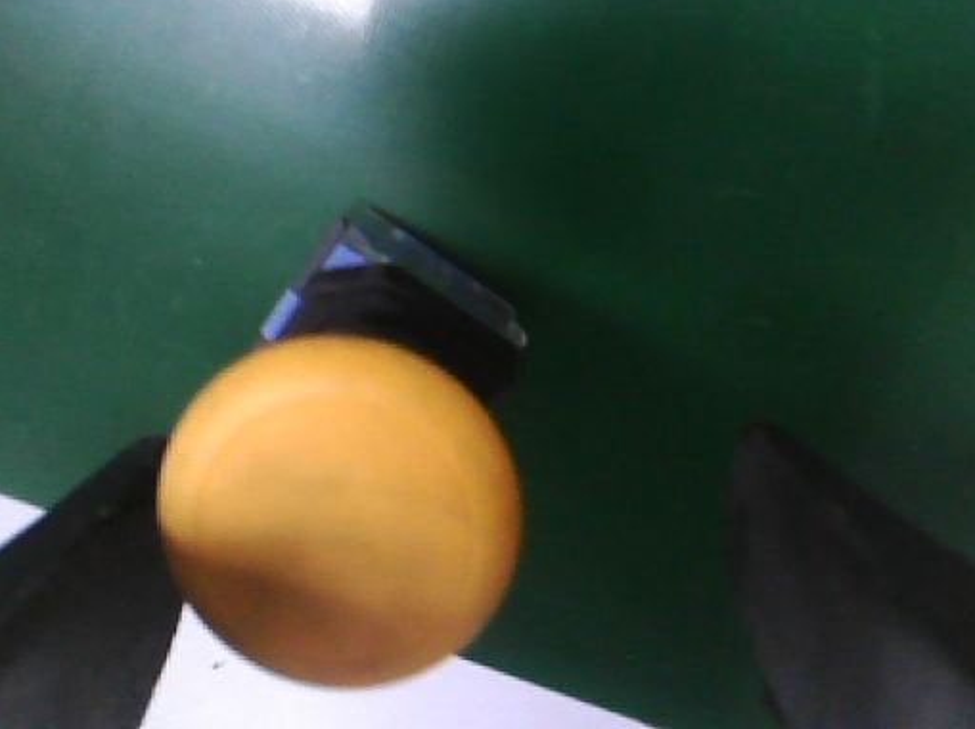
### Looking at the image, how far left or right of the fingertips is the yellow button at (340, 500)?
The off-center distance of the yellow button at (340, 500) from the gripper centerline is 1.3 cm left.

